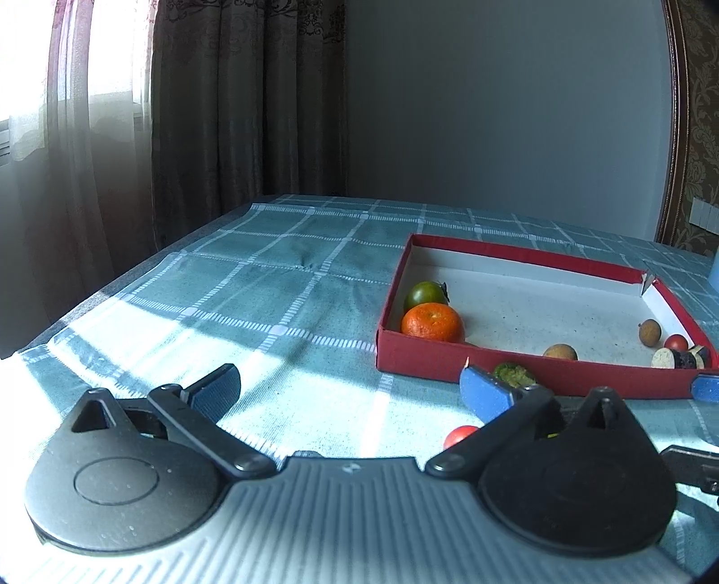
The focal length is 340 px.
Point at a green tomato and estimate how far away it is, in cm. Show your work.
Location: (426, 294)
Opposite edges: (405, 299), (443, 291)
Size in the image = √((443 - 405)² + (299 - 291)²) = 39 px
Physical size ≈ 3.1 cm
Depth = focal length × physical size / size in the image = 340 × 3.1 / 39 = 27.0 cm
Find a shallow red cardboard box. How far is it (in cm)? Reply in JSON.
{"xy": [427, 358], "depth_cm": 20.1}
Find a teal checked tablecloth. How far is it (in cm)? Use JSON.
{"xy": [252, 288], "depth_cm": 31.4}
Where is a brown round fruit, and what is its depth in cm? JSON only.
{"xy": [560, 351], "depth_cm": 18.8}
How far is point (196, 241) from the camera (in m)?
0.431
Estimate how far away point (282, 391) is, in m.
0.198
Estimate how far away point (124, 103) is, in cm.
54.2
